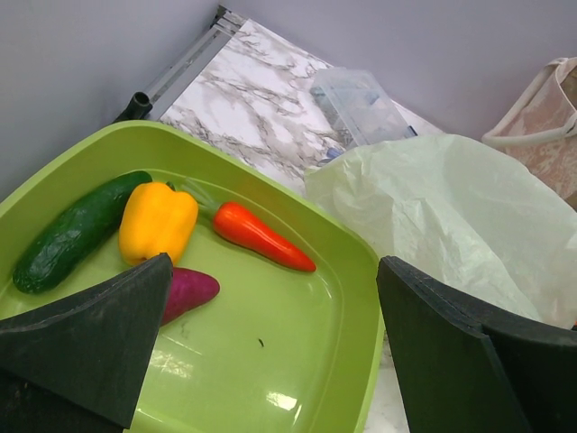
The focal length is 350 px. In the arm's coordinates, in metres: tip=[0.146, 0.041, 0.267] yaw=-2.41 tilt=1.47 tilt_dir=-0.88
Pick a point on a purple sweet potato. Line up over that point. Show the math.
Purple sweet potato: pixel (193, 288)
Spot straight below the gripper: (188, 371)
Error right in the picture: about -0.012 m
Error up in the picture: about 0.072 m
Picture right, in the arm's axes = (cos(yaw), sin(yaw)) = (cos(-2.41), sin(-2.41)) = (-0.744, -0.668)
Picture up, in the arm's axes = (-sin(yaw), cos(yaw)) = (0.668, -0.744)
Move = error right * picture right + error up * picture up = -0.012 * (-0.744, -0.668) + 0.072 * (0.668, -0.744) = (0.057, -0.046) m
New position = tip + move = (0.146, 0.041) + (0.057, -0.046) = (0.203, -0.005) m
Length of the move = sqrt(0.057^2 + (-0.046)^2) = 0.073 m
Lined up already (within 0.02 m)? 0.073 >= 0.02, so no
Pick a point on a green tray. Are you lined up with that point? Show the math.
Green tray: pixel (213, 381)
Spot straight below the gripper: (188, 371)
Error right in the picture: about 0.025 m
Error up in the picture: about -0.006 m
Picture right, in the arm's axes = (cos(yaw), sin(yaw)) = (cos(-2.41), sin(-2.41)) = (-0.744, -0.668)
Picture up, in the arm's axes = (-sin(yaw), cos(yaw)) = (0.668, -0.744)
Move = error right * picture right + error up * picture up = 0.025 * (-0.744, -0.668) + (-0.006) * (0.668, -0.744) = (-0.023, -0.012) m
New position = tip + move = (0.146, 0.041) + (-0.023, -0.012) = (0.123, 0.029) m
Length of the move = sqrt((-0.023)^2 + (-0.012)^2) = 0.026 m
Lined up (within 0.02 m)? 0.026 >= 0.02, so no
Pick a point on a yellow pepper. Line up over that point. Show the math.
Yellow pepper: pixel (159, 218)
Spot straight below the gripper: (188, 371)
Error right in the picture: about -0.058 m
Error up in the picture: about 0.124 m
Picture right, in the arm's axes = (cos(yaw), sin(yaw)) = (cos(-2.41), sin(-2.41)) = (-0.744, -0.668)
Picture up, in the arm's axes = (-sin(yaw), cos(yaw)) = (0.668, -0.744)
Move = error right * picture right + error up * picture up = -0.058 * (-0.744, -0.668) + 0.124 * (0.668, -0.744) = (0.126, -0.054) m
New position = tip + move = (0.146, 0.041) + (0.126, -0.054) = (0.272, -0.013) m
Length of the move = sqrt(0.126^2 + (-0.054)^2) = 0.137 m
Lined up already (within 0.02 m)? 0.137 >= 0.02, so no
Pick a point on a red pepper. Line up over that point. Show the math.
Red pepper: pixel (235, 223)
Spot straight below the gripper: (188, 371)
Error right in the picture: about 0.025 m
Error up in the picture: about 0.159 m
Picture right, in the arm's axes = (cos(yaw), sin(yaw)) = (cos(-2.41), sin(-2.41)) = (-0.744, -0.668)
Picture up, in the arm's axes = (-sin(yaw), cos(yaw)) = (0.668, -0.744)
Move = error right * picture right + error up * picture up = 0.025 * (-0.744, -0.668) + 0.159 * (0.668, -0.744) = (0.088, -0.135) m
New position = tip + move = (0.146, 0.041) + (0.088, -0.135) = (0.234, -0.094) m
Length of the move = sqrt(0.088^2 + (-0.135)^2) = 0.161 m
Lined up already (within 0.02 m)? 0.161 >= 0.02, so no
